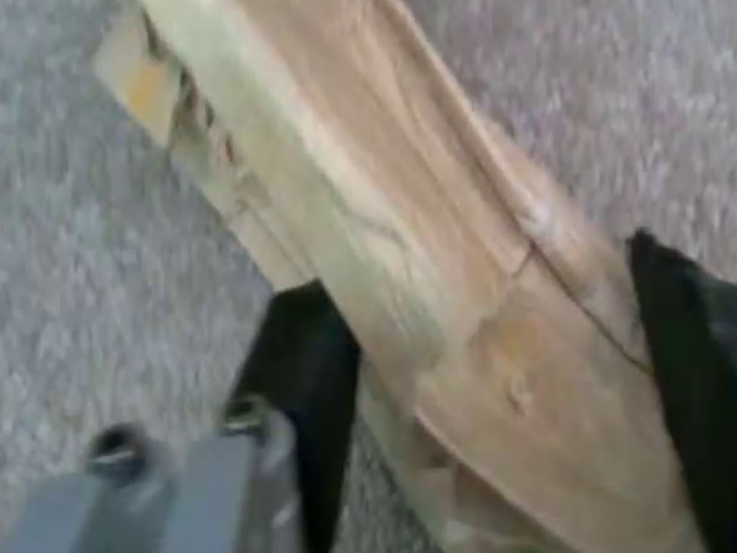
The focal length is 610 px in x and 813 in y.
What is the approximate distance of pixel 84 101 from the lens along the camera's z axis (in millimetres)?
145

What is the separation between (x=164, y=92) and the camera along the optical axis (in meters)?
0.130

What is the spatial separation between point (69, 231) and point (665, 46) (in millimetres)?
139

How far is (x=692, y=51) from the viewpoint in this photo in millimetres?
137

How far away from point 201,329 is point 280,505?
0.059m

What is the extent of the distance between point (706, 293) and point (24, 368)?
13.6 cm

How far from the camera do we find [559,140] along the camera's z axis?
0.136 metres

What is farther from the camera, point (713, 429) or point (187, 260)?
point (187, 260)

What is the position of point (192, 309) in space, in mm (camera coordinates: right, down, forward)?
(-37, 5, 137)

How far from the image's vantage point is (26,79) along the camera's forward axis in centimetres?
14.7

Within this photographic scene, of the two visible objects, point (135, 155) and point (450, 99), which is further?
point (135, 155)

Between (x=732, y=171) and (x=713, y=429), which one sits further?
(x=732, y=171)

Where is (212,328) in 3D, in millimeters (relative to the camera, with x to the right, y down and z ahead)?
(-33, 8, 136)

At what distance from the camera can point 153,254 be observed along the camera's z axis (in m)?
0.139

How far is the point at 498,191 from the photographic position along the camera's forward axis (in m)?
0.113

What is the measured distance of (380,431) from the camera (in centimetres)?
11.8

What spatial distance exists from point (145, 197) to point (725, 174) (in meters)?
0.132

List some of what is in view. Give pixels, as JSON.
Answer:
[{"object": "scrap", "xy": [445, 267]}]
